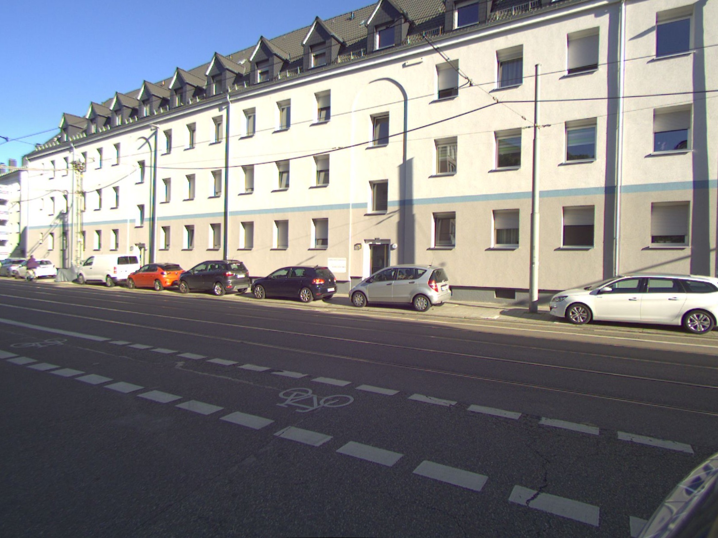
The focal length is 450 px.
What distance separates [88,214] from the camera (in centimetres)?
3436

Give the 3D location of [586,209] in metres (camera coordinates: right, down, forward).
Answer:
(8.30, -2.10, 16.81)

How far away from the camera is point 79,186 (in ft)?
102

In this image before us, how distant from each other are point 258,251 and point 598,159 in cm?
1644

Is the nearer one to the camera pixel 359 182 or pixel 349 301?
pixel 349 301

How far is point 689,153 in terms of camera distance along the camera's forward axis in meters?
15.0

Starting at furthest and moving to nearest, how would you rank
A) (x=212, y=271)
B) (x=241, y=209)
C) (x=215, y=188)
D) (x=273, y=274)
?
(x=215, y=188) > (x=241, y=209) > (x=212, y=271) > (x=273, y=274)

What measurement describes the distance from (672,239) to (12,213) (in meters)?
72.3

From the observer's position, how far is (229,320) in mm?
11308

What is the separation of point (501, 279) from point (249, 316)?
10.4 meters

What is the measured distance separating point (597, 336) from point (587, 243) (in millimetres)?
7566

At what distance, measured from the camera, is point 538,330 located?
11.0 meters

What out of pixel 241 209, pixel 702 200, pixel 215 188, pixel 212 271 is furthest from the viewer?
pixel 215 188

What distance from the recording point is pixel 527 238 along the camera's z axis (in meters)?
17.5

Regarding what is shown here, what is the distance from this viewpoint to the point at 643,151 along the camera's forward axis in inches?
615

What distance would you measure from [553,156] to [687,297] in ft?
22.8

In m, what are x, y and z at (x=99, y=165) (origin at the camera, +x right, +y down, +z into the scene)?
(-20.60, -7.91, 34.17)

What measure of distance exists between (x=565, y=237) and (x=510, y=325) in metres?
6.92

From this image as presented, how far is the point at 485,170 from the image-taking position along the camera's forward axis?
18245mm

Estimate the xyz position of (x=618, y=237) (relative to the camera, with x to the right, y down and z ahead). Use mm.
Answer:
(8979, -1057, 16029)

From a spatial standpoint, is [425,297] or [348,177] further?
[348,177]

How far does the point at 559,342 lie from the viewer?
918 cm
